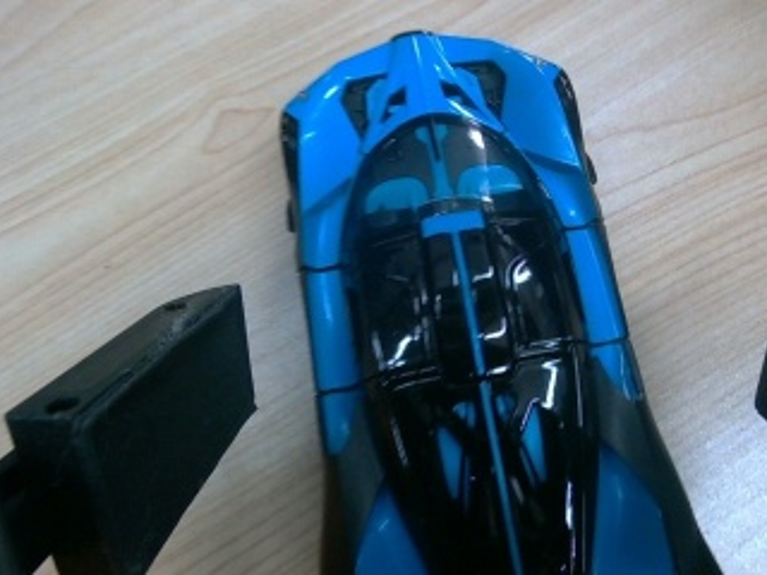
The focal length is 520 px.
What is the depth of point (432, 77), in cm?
11.6
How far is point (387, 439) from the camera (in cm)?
9.2
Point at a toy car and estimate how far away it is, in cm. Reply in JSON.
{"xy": [502, 473], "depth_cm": 8.7}
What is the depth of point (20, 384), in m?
0.123
